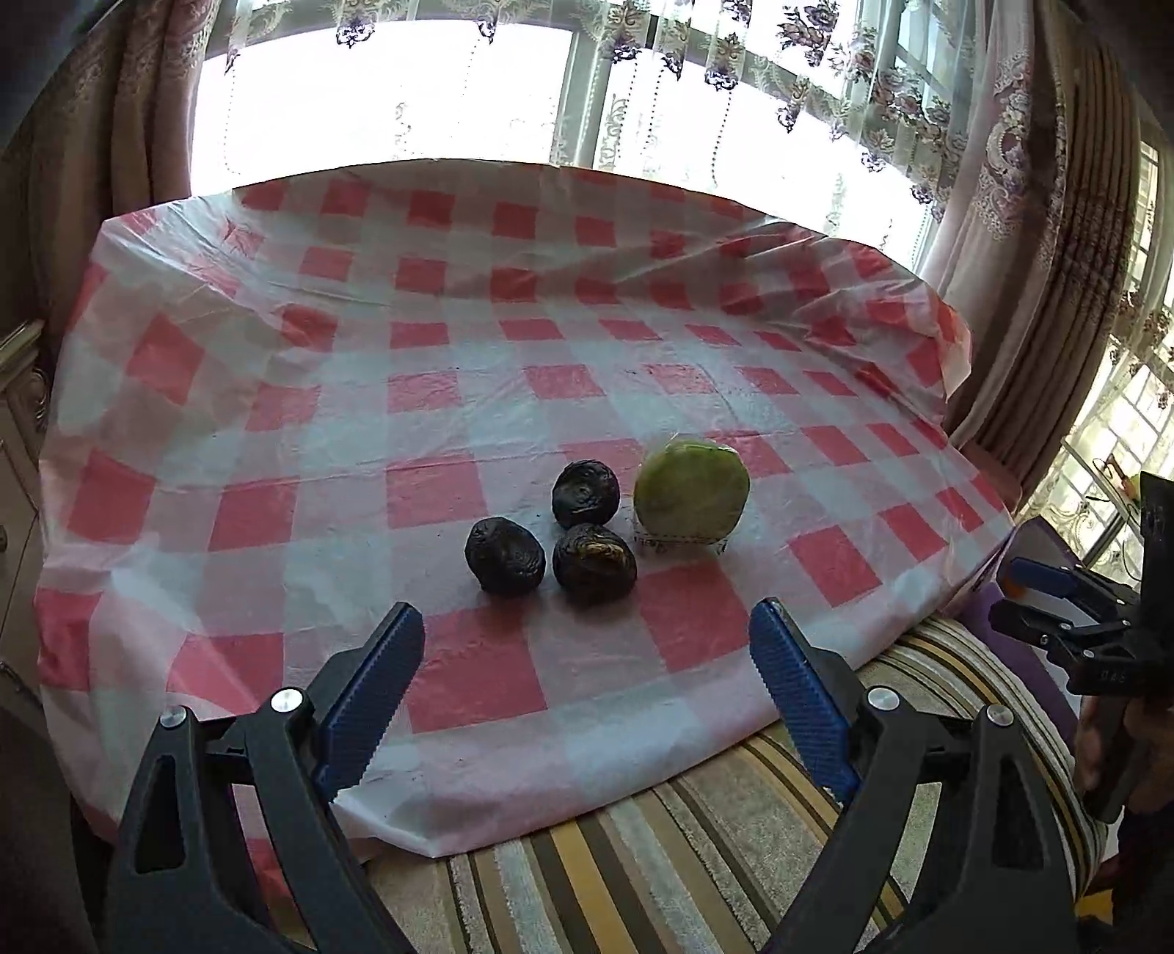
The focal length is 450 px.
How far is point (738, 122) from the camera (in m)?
0.575
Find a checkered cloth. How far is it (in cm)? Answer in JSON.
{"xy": [307, 376], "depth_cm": 31.6}
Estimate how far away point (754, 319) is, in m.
0.606
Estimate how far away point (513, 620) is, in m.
0.199
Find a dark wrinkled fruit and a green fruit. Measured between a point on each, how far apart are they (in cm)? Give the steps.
Dark wrinkled fruit: pixel (503, 555), depth ≈ 19.1 cm
Green fruit: pixel (695, 485), depth ≈ 22.6 cm
Difference in the image plane ≈ 9.5 cm
Depth difference = 22.6 - 19.1 = 3.5 cm
Distance = √(difference in the image plane² + depth difference²) = √(9.5² + 3.5²) = 10.1 cm
